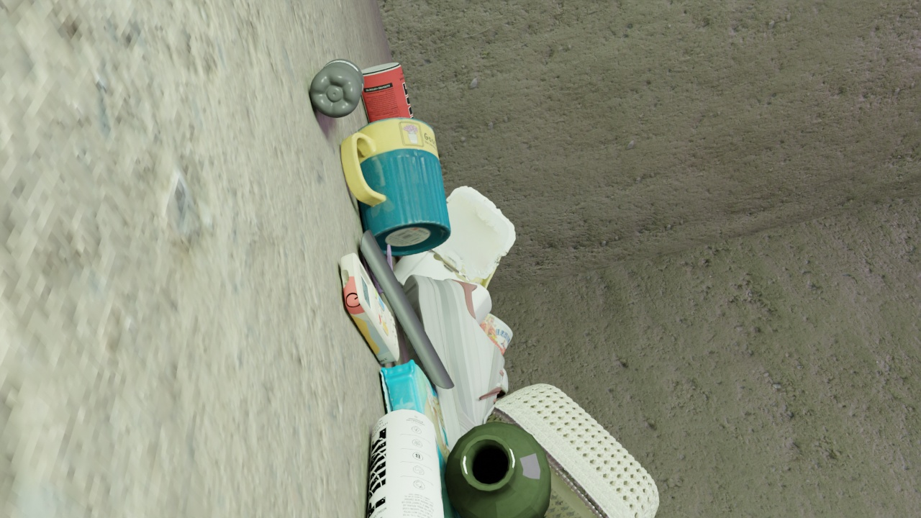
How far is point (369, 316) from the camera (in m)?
0.469
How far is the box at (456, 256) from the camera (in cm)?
71.8
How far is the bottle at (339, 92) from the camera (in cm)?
52.3
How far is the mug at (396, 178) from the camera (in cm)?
60.4
